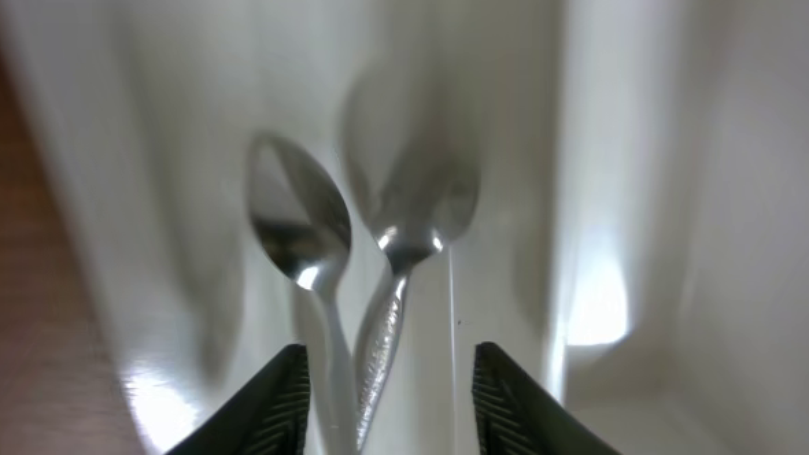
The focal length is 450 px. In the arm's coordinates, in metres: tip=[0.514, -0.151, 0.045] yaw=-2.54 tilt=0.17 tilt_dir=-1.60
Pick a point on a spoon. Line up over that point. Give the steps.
Spoon: pixel (300, 221)
Spot straight below the gripper: (377, 269)
Error right in the picture ≈ -0.023 m
Error up in the picture ≈ 0.017 m
Picture right, in the arm's axes = (cos(yaw), sin(yaw)) = (cos(-2.54), sin(-2.54)) = (-0.824, -0.566)
Picture up, in the arm's axes = (-sin(yaw), cos(yaw)) = (0.566, -0.824)
Move = error right * picture right + error up * picture up = -0.023 * (-0.824, -0.566) + 0.017 * (0.566, -0.824) = (0.029, -0.001) m
New position = tip + move = (0.514, -0.151) + (0.029, -0.001) = (0.543, -0.152) m
Distance to move = sqrt(0.029^2 + (-0.001)^2) = 0.029 m
Lined up already (within 0.02 m)? 0.029 >= 0.02, so no
